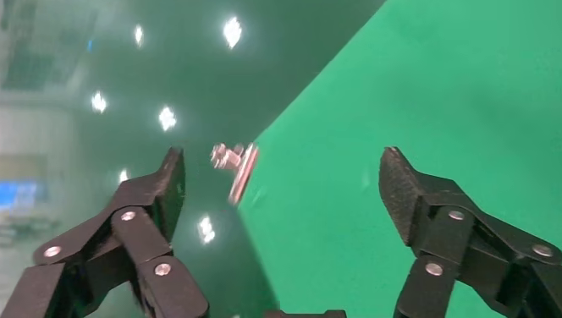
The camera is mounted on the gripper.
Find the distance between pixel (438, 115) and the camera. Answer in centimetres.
28.6 cm.

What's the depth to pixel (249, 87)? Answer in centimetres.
43.4 cm.

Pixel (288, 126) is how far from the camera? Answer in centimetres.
37.7 cm.

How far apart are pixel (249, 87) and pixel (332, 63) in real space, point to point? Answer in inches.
4.8 in.

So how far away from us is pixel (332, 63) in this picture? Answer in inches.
13.7 in.

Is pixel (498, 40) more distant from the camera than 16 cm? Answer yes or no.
Yes.

